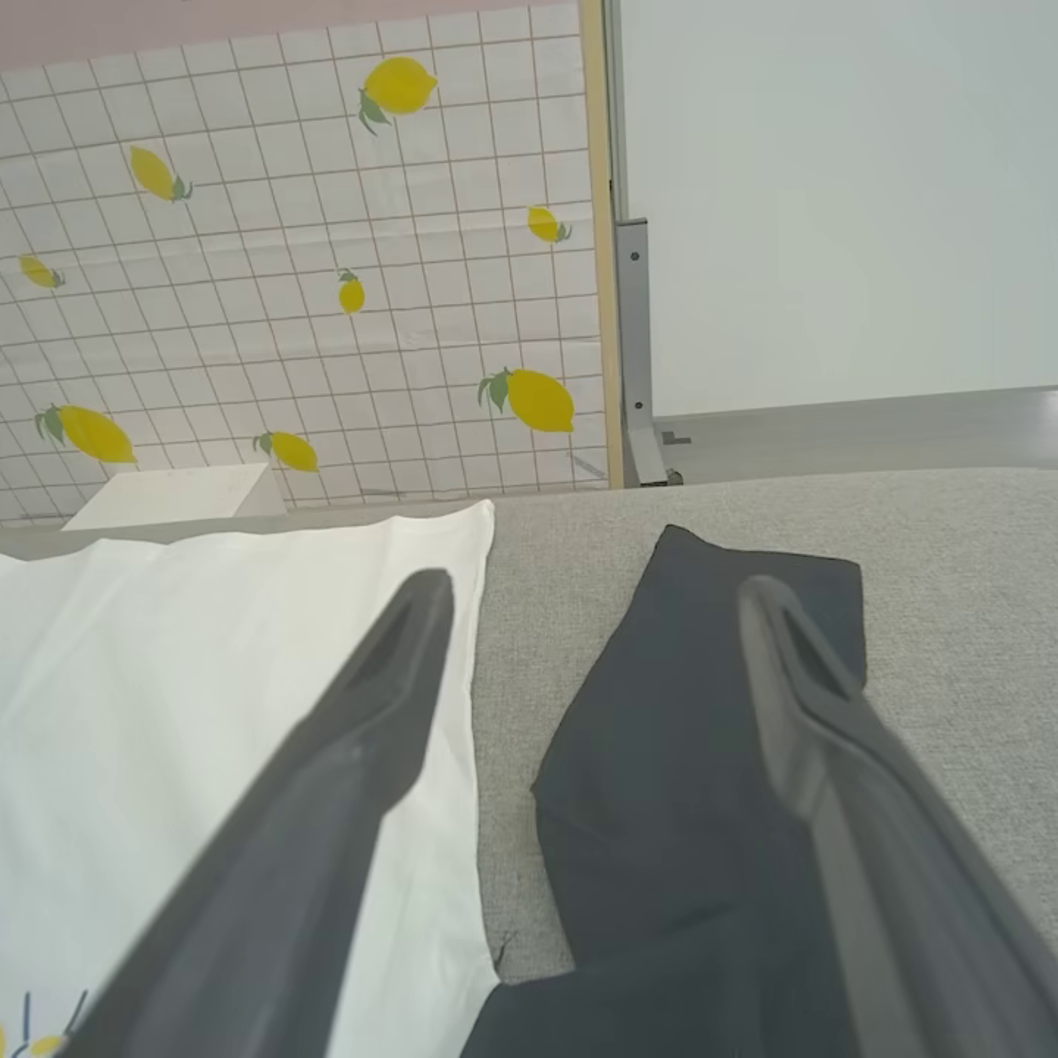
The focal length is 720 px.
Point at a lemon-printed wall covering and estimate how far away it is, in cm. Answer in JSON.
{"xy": [15, 284], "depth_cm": 80.0}
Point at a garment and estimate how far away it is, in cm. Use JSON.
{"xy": [675, 847], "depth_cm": 22.4}
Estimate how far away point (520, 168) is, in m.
0.72
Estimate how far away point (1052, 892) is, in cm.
21.7
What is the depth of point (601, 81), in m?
0.68
